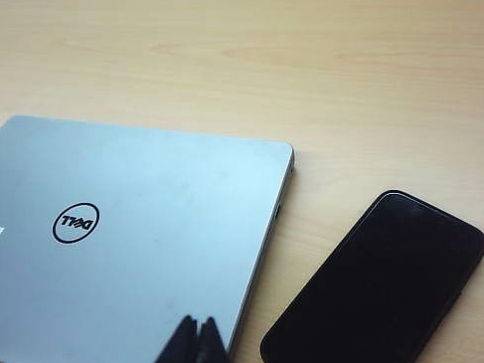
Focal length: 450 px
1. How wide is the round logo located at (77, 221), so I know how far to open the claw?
4.0 cm or so.
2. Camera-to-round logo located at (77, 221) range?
38.1 cm.
